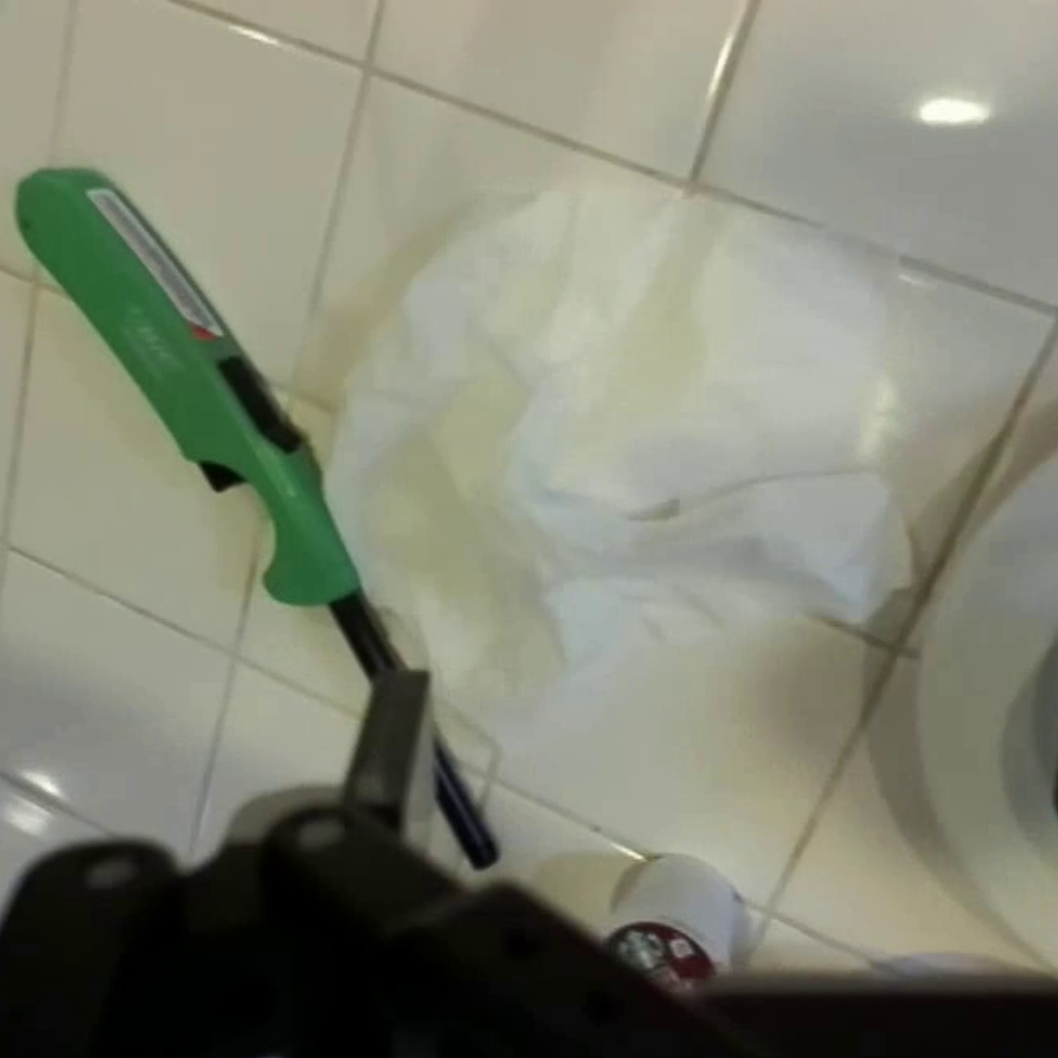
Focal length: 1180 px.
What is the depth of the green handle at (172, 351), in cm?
39.7
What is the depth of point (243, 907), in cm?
11.2
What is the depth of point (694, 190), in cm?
35.2
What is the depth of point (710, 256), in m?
0.355
